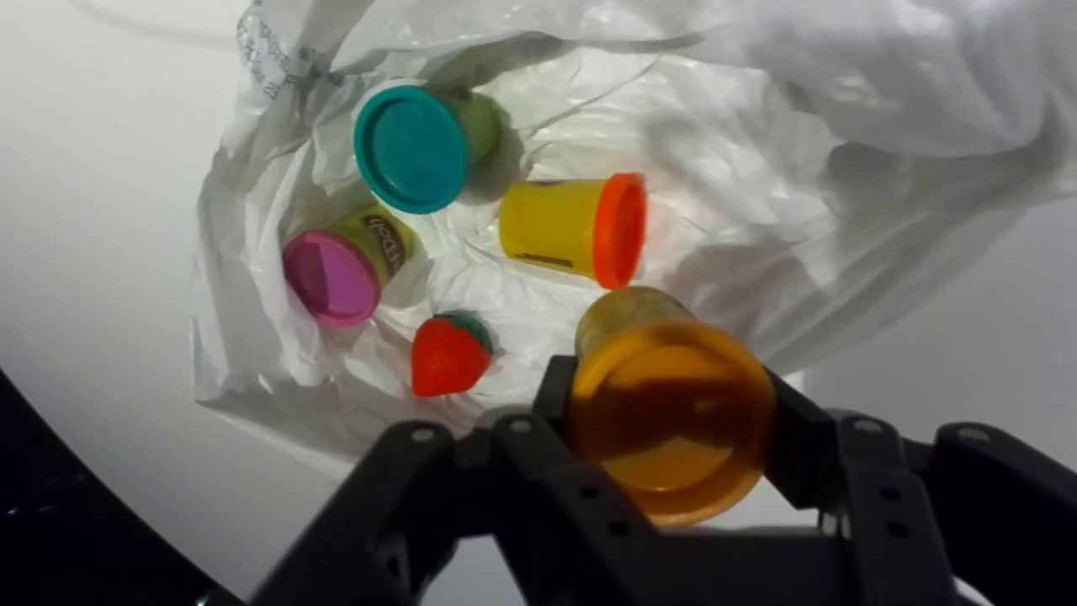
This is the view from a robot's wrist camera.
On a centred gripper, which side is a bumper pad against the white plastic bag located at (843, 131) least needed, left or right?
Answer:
left
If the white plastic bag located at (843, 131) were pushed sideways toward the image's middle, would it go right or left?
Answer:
left
